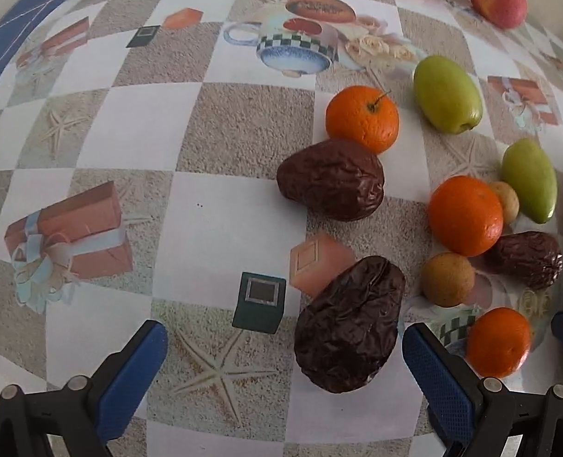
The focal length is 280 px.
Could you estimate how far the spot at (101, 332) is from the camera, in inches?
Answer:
4.4 inches
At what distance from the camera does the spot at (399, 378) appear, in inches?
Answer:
4.4 inches
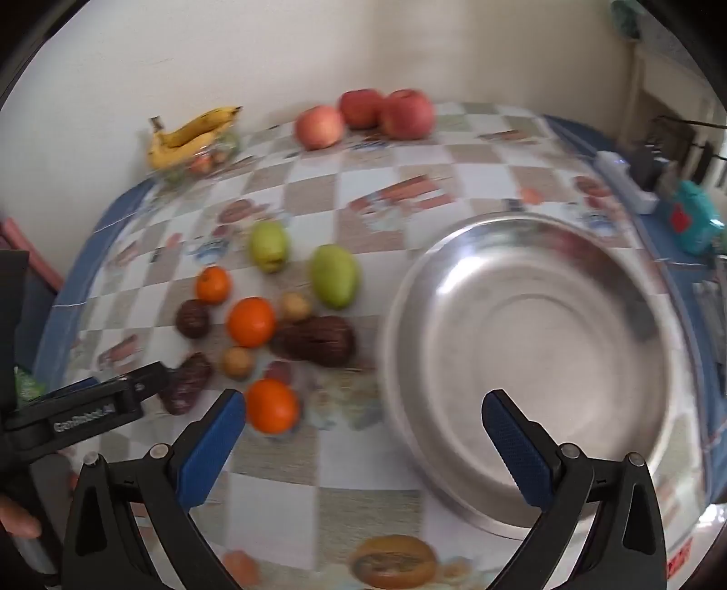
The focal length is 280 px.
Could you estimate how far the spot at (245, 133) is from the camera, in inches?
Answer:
17.9 inches
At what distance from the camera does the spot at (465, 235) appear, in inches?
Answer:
7.7 inches
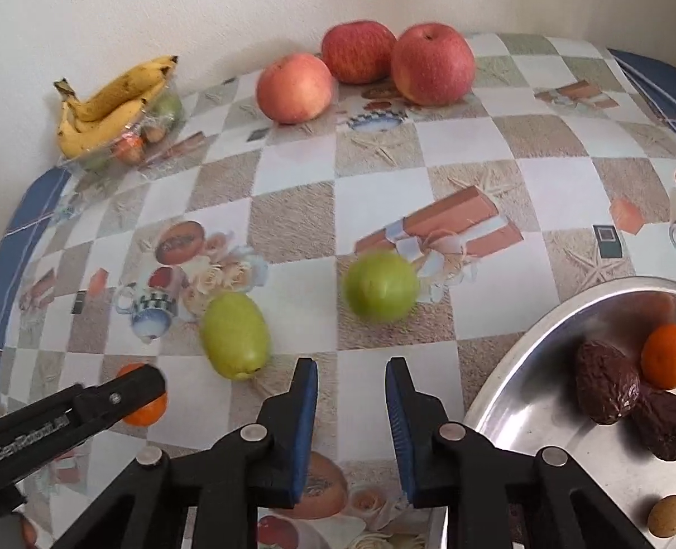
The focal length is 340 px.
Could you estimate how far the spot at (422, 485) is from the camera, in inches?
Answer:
2.5 inches
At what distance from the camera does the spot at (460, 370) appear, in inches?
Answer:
6.6 inches
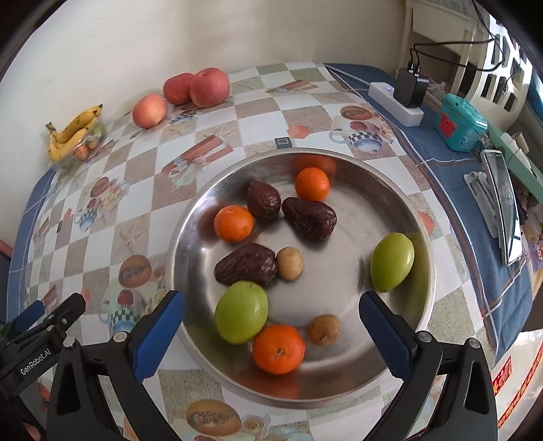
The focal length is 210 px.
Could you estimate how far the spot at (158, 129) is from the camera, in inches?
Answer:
12.2 inches
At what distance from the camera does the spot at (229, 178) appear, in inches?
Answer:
8.0 inches
